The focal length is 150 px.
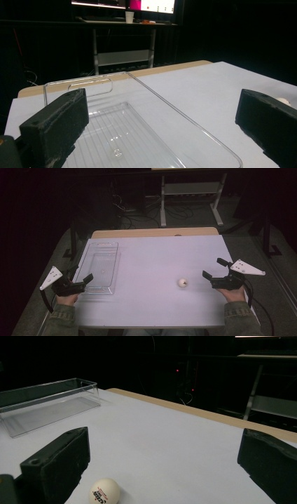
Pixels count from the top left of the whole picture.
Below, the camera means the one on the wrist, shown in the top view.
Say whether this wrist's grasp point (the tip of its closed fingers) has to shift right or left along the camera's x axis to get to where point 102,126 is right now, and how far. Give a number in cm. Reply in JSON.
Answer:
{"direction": "left", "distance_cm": 9.7}

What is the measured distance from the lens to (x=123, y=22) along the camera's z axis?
133.4 centimetres

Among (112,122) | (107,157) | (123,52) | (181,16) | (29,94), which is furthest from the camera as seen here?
(123,52)

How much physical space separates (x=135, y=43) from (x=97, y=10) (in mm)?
683

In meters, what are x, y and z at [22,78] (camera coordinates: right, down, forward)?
(-0.941, -0.045, 1.122)

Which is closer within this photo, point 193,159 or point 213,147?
point 193,159

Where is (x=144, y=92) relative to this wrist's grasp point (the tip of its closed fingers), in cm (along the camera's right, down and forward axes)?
(-2.0, 1.7, 31.2)

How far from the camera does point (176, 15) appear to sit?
1.600 metres

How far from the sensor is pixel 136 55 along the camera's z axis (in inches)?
83.64

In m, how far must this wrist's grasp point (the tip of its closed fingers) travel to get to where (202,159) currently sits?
0.192

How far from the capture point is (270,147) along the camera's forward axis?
68mm

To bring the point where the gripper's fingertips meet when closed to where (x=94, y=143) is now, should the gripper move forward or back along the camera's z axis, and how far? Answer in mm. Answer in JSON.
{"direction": "forward", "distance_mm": 140}

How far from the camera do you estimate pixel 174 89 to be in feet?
1.505

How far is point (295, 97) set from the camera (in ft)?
1.527

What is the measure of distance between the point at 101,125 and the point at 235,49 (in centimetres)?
94.1

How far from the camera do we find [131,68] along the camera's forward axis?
2.466 m

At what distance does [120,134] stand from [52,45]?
4.478 ft

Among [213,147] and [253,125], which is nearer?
[253,125]

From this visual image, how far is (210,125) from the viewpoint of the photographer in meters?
0.321

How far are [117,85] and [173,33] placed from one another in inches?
101.86

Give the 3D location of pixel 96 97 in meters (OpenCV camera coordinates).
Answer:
(-0.131, 0.035, 0.387)

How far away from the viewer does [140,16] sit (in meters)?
1.720

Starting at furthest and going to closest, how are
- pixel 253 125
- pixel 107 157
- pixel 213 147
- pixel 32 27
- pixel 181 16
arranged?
pixel 181 16
pixel 32 27
pixel 213 147
pixel 107 157
pixel 253 125

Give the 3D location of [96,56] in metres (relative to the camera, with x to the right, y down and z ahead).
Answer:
(-0.572, -0.304, 1.666)

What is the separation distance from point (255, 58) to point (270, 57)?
0.072 metres

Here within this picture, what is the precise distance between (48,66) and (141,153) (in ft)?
4.905

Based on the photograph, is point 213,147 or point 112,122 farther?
point 112,122
